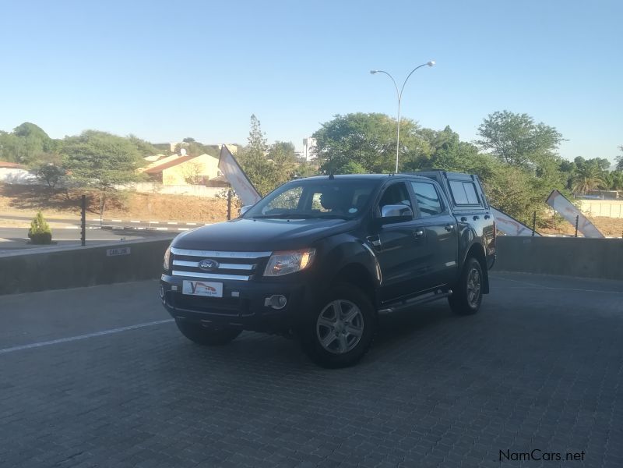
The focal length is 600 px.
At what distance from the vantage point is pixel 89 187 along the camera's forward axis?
47.6m

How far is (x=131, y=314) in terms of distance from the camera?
8.20 m

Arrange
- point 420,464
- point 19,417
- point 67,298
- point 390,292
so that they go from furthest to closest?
point 67,298
point 390,292
point 19,417
point 420,464

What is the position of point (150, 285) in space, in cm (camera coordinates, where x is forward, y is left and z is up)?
(1069, 287, -92)

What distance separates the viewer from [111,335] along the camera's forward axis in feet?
22.9

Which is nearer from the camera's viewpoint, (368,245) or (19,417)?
(19,417)

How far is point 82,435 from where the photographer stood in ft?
13.3

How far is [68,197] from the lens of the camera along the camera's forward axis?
48594 mm

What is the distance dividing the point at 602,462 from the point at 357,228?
299cm

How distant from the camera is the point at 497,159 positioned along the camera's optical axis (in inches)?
2559

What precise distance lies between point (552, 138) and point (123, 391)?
246ft

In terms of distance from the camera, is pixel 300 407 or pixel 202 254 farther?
pixel 202 254

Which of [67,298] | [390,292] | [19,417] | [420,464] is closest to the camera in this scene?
[420,464]

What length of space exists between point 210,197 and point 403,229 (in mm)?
45419

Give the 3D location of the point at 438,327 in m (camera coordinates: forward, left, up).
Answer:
(7.55, -1.60, -1.17)

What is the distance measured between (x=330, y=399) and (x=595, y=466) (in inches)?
76.2

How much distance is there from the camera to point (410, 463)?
12.0 ft

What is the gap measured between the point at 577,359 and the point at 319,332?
2717 mm

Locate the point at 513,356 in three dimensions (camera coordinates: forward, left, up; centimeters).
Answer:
(613, -207, -125)

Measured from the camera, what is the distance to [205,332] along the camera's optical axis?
20.6 feet

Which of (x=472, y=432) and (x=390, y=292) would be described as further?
(x=390, y=292)

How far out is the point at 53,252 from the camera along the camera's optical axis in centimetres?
945

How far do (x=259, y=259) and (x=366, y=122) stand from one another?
203 ft
